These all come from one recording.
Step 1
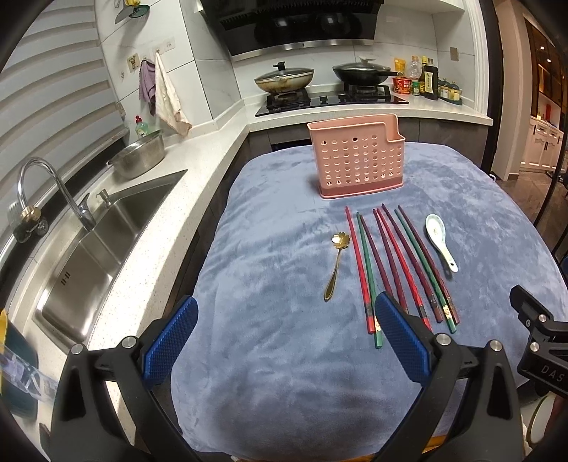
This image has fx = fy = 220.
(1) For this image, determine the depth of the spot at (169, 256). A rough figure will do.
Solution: Somewhere near 0.33 meters.
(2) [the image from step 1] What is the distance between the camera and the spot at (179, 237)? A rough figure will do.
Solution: The camera is 0.37 meters from the spot at (179, 237).
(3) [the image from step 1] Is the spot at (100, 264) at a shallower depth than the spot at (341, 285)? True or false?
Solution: False
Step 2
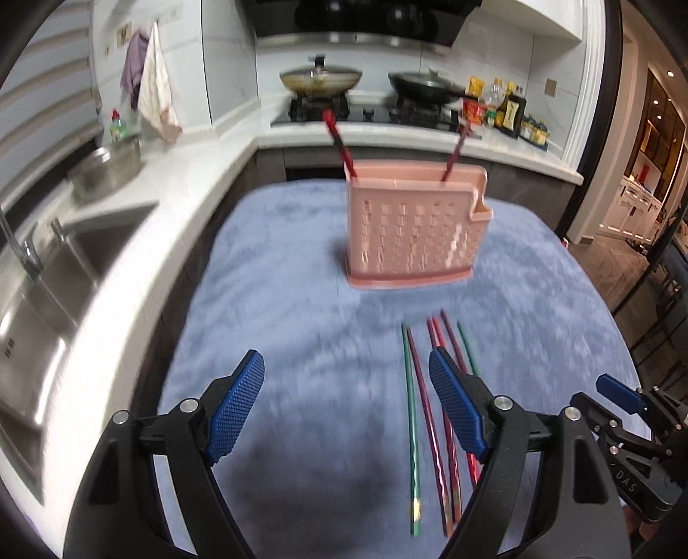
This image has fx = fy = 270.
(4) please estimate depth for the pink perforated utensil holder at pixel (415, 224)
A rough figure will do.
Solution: I'd say 0.28 meters.
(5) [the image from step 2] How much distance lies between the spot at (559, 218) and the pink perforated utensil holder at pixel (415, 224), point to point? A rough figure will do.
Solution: They're about 1.16 meters apart.
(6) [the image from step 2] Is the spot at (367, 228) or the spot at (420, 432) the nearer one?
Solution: Going with the spot at (420, 432).
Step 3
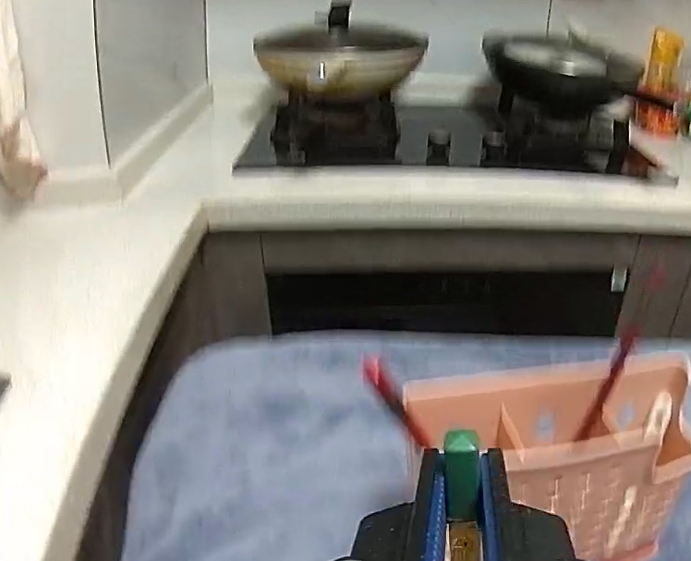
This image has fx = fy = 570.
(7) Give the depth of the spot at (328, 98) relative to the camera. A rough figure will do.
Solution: The depth is 0.96 meters.
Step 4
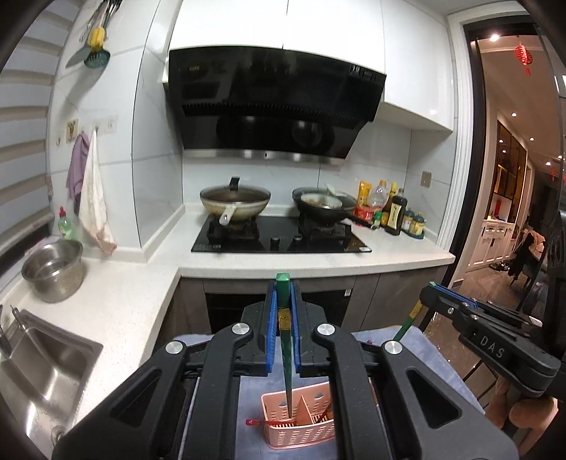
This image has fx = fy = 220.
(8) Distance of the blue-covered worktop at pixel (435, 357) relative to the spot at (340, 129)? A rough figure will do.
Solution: I'd say 1.04 meters.
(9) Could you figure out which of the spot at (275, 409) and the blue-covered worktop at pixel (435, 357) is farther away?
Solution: The farther one is the blue-covered worktop at pixel (435, 357).
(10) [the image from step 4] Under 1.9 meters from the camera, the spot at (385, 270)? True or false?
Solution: True
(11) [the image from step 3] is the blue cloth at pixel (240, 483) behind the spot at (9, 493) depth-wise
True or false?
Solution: True
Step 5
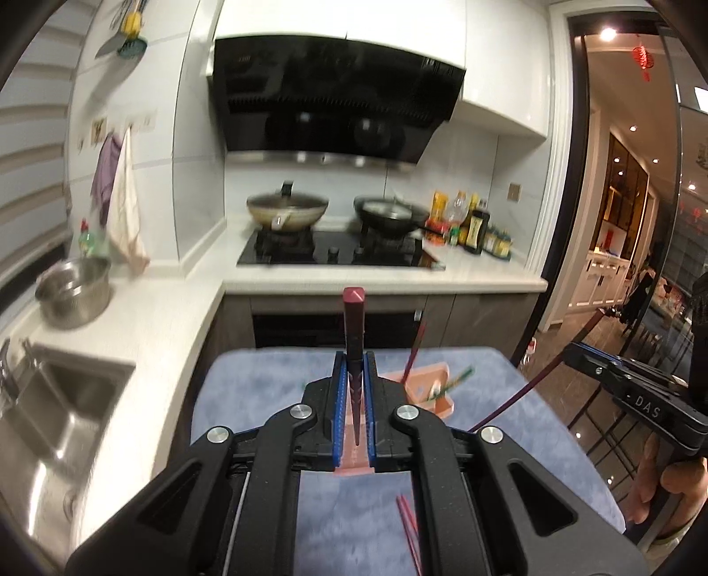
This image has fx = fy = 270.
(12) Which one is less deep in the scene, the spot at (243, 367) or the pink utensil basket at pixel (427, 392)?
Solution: It's the pink utensil basket at pixel (427, 392).
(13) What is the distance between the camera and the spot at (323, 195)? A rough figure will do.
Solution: Somewhere near 1.26 meters.
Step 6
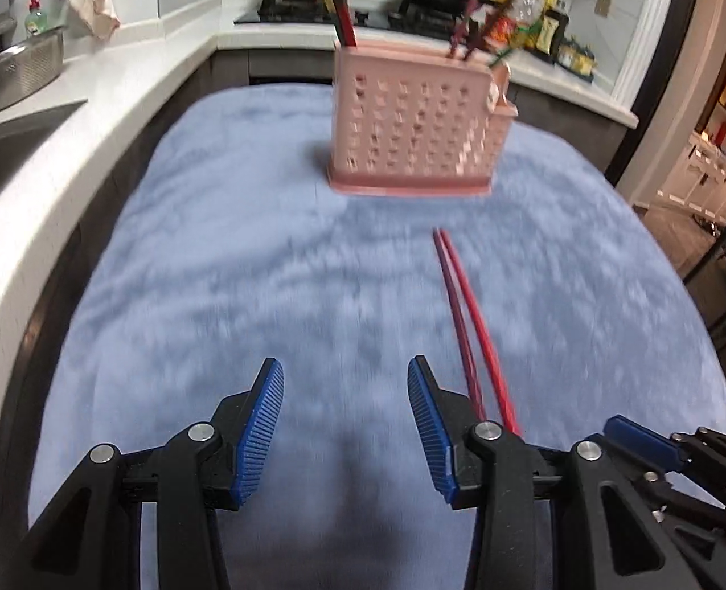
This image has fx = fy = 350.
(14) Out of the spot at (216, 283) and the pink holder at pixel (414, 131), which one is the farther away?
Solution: The more distant is the pink holder at pixel (414, 131).
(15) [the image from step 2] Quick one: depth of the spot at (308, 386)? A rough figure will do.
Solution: It's roughly 0.25 meters from the lens.
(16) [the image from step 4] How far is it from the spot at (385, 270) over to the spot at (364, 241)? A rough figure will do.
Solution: Best guess: 0.22 meters.
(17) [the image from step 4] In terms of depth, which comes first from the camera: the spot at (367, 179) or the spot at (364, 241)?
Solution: Pretty sure it's the spot at (364, 241).
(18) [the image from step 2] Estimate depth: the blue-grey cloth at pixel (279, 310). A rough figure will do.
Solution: 0.32 meters from the camera.
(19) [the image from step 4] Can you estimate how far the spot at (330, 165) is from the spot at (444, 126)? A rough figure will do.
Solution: Roughly 0.73 meters.
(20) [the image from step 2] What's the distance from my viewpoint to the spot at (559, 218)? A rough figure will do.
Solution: I'd say 0.92 meters.
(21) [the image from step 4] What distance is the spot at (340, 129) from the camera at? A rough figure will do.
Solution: Roughly 0.99 meters from the viewpoint.
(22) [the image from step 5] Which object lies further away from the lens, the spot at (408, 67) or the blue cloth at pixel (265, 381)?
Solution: The spot at (408, 67) is the more distant one.
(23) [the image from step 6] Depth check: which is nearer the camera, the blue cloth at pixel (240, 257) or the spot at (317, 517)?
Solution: It looks like the spot at (317, 517) is nearer.
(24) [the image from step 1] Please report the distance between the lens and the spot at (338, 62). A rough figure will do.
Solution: It's about 1.06 meters away.
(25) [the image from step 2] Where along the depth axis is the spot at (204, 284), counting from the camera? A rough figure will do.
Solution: The camera is 0.35 meters from the spot at (204, 284).
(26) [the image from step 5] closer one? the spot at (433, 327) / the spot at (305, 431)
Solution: The closer one is the spot at (305, 431).
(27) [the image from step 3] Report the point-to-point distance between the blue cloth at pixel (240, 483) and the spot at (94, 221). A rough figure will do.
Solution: I get 0.48 meters.
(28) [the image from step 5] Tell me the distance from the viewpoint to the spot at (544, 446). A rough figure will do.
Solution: Approximately 0.35 meters.
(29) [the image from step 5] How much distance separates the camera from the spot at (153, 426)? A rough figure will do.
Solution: It's about 0.29 meters away.
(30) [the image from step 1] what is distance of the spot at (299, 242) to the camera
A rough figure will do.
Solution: It's roughly 0.36 meters from the lens.
